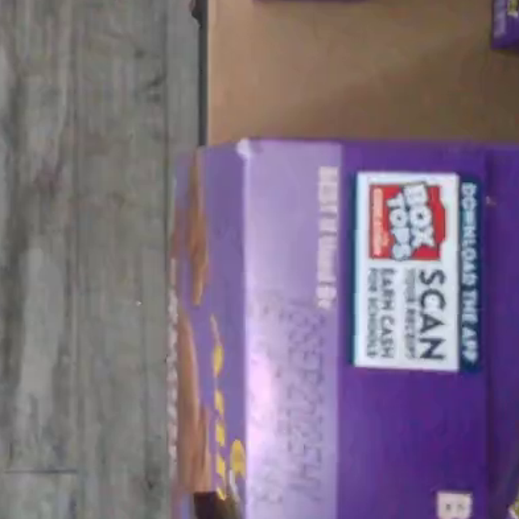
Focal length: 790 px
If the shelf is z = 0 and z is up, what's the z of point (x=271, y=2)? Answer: 0 millimetres
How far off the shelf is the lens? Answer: 347 millimetres
